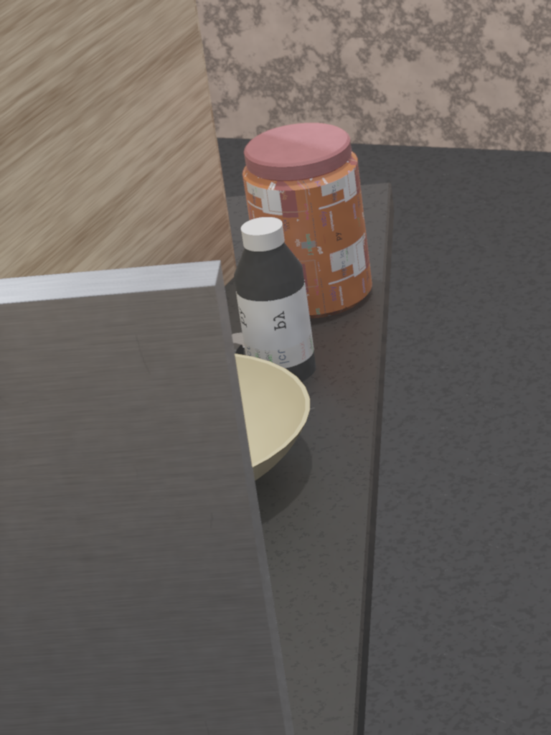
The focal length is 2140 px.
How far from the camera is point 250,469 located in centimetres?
79.8

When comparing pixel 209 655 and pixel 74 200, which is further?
pixel 74 200

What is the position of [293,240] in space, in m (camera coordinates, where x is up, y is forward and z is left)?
(0.097, 1.639, -0.014)

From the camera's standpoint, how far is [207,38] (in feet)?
13.714

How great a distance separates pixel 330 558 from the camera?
137.4 centimetres

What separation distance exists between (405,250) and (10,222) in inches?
90.16

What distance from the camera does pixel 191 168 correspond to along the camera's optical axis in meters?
1.676

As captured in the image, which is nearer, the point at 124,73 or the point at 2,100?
the point at 2,100

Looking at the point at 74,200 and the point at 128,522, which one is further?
the point at 74,200

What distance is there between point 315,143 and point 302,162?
36 millimetres

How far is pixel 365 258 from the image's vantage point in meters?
1.677

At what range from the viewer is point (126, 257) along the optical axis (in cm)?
159.9

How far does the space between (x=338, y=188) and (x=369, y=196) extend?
0.243 meters

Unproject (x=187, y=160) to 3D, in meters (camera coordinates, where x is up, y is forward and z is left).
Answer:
(0.161, 1.670, 0.069)

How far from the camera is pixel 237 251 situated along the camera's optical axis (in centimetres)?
180.3

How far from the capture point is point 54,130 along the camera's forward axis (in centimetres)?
149.1

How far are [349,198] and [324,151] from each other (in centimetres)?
4.2
